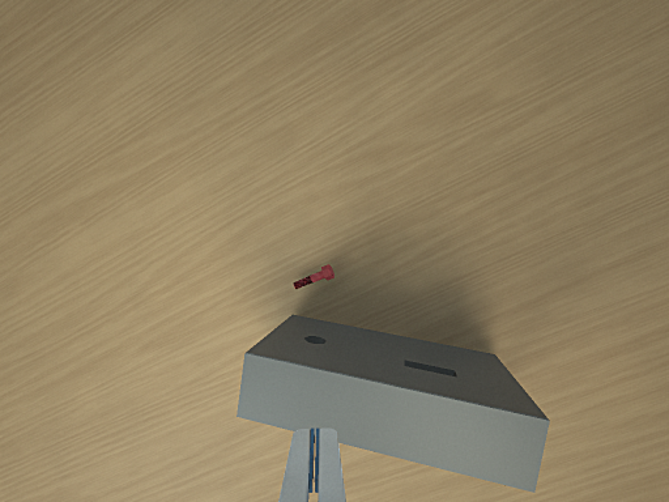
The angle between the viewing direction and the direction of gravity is 10°.
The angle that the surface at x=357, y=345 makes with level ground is 90°.
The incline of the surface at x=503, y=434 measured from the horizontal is 0°.
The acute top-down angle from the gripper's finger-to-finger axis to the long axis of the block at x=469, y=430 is 9°.
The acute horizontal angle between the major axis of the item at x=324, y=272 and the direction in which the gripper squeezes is 22°.
